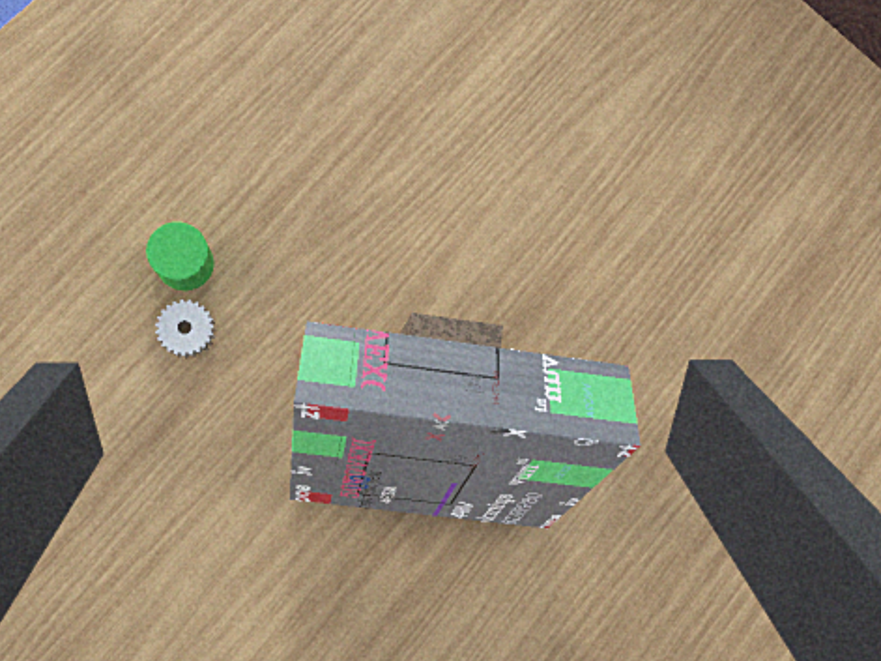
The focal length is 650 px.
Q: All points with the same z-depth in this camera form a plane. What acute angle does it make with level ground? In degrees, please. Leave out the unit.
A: 16
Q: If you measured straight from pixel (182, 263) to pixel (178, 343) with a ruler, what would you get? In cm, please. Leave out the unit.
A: 4.1
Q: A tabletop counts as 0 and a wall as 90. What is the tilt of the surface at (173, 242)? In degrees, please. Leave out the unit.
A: 0
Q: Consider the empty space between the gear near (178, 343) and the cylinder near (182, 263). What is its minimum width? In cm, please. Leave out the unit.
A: 0.7
